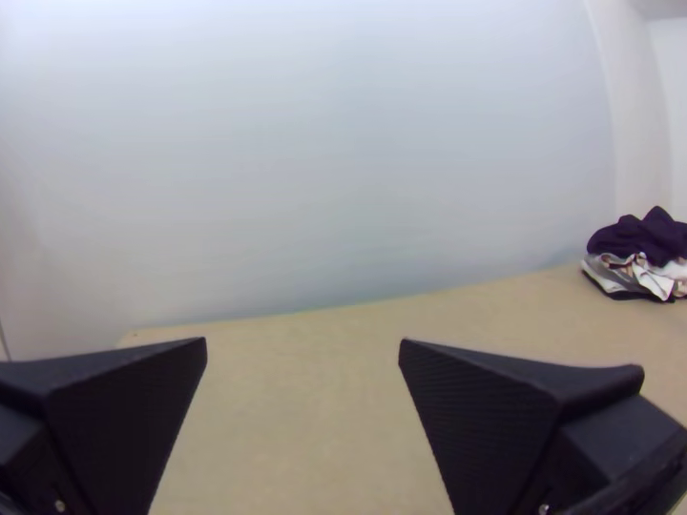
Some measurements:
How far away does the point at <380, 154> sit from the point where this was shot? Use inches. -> Its depth is about 23.4 inches.
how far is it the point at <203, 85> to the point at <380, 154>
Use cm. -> Around 34.3 centimeters, point to point.
